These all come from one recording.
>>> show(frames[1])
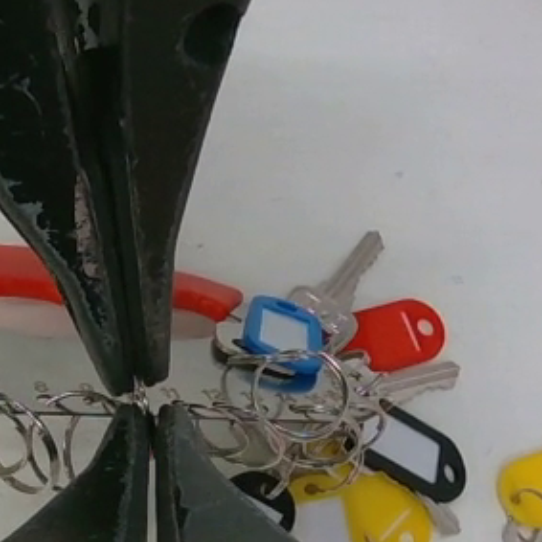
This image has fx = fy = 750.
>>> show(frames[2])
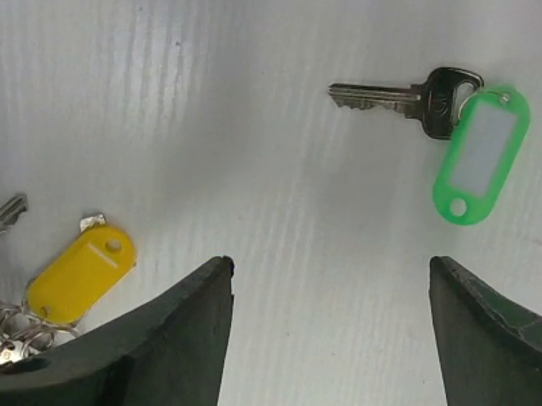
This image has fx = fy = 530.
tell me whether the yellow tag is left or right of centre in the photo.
left

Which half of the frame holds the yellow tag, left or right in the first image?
right

